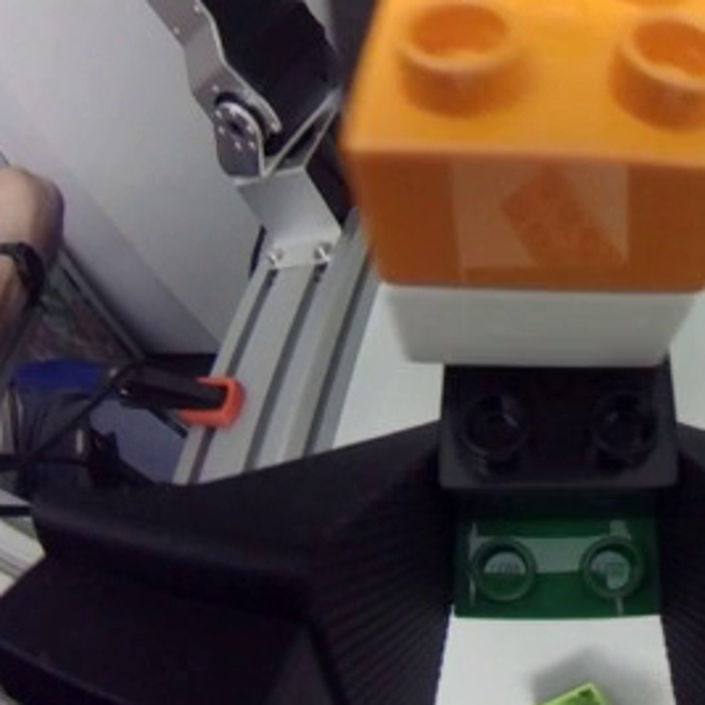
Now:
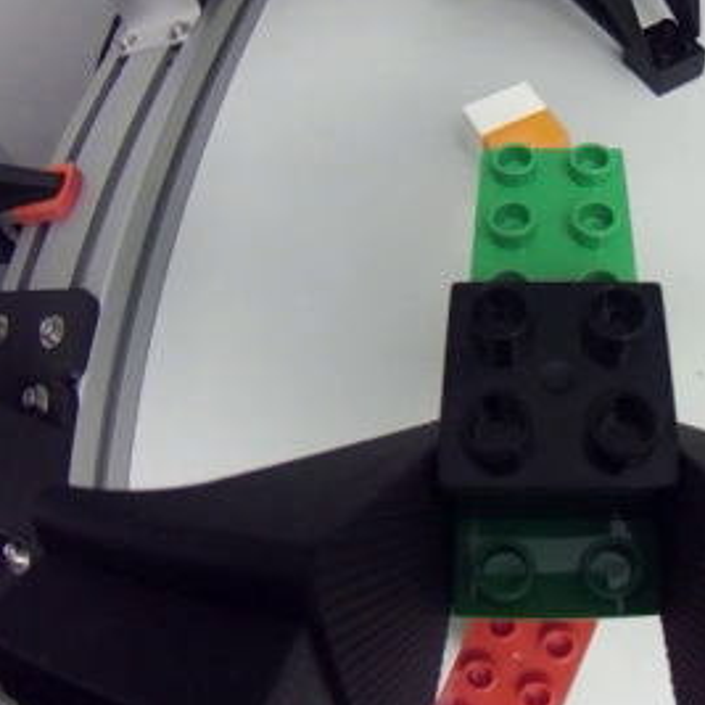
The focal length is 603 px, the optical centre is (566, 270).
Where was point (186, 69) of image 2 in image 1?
[333, 289]
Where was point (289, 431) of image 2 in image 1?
hidden
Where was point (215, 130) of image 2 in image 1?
[364, 342]
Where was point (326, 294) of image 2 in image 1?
hidden
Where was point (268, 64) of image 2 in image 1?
hidden
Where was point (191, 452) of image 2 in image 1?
hidden
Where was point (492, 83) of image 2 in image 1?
hidden
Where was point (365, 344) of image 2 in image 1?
hidden
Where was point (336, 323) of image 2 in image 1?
hidden
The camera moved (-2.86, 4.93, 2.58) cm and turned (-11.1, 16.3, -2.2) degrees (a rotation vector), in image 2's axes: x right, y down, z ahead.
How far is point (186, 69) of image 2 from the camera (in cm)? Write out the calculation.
In image 1: (333, 289)
Lens distortion: too large to triangulate
Depth by eye ≈ 25.2 cm
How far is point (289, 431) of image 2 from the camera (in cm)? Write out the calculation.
In image 1: hidden, so can't triangulate
Depth by eye ≈ 20.8 cm
